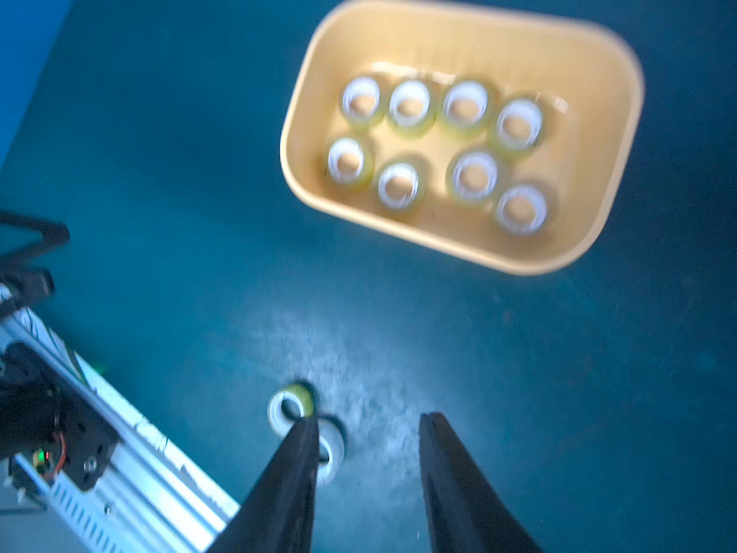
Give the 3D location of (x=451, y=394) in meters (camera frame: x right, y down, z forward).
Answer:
(0.074, 0.098, 0.283)

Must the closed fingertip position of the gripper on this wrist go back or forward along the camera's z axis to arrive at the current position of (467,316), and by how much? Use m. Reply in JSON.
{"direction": "forward", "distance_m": 0.188}

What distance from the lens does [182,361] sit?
0.343m

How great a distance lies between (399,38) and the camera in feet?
0.843

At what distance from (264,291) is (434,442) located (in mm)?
275

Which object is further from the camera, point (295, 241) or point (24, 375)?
point (24, 375)

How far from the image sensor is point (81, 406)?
1.185ft

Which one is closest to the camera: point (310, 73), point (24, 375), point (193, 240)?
point (310, 73)

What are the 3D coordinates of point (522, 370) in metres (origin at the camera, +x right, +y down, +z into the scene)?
(0.132, 0.075, 0.273)

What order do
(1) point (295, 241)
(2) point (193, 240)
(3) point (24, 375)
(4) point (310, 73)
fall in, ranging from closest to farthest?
(4) point (310, 73), (1) point (295, 241), (2) point (193, 240), (3) point (24, 375)

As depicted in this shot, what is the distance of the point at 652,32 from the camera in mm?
265

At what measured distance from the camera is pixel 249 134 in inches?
13.38

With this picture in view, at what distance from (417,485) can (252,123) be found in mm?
381

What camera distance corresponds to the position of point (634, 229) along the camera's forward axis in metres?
0.261

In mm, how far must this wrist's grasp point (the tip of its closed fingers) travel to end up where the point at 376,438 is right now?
219

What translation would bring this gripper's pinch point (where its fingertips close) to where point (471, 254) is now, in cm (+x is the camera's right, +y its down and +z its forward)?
(7.9, -6.4, 13.7)

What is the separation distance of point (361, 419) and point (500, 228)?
209mm

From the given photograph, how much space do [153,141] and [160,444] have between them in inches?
13.03

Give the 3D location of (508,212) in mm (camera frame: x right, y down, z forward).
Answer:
(123, -53, 275)

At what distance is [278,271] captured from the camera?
324 mm

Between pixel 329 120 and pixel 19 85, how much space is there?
466 mm

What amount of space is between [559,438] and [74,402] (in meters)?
0.517

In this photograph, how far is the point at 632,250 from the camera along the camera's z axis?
0.261 metres

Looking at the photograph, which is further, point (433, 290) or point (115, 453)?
point (115, 453)

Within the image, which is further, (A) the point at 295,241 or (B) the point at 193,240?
(B) the point at 193,240

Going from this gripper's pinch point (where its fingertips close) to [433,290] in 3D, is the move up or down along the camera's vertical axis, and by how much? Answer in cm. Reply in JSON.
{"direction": "up", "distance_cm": 3.6}

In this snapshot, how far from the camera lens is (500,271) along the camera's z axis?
0.281 meters
